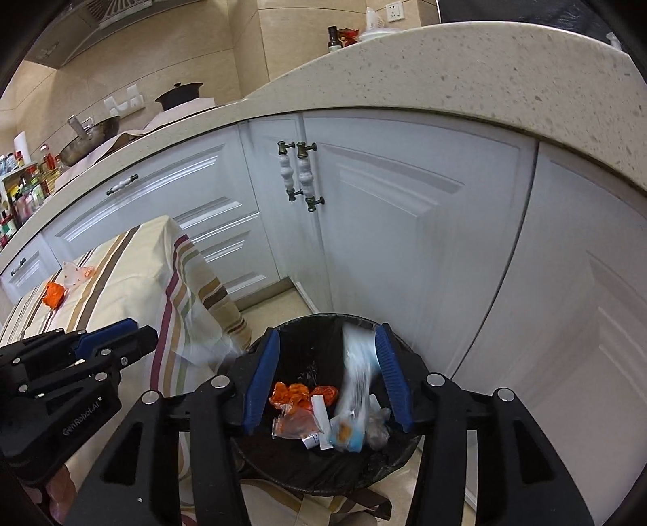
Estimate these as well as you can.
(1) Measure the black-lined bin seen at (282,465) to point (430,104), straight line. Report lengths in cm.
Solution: 39.4 cm
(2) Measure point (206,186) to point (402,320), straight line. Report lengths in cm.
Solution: 66.7 cm
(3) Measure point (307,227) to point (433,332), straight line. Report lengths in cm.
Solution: 34.5 cm
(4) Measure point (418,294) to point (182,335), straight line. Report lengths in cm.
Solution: 29.2 cm
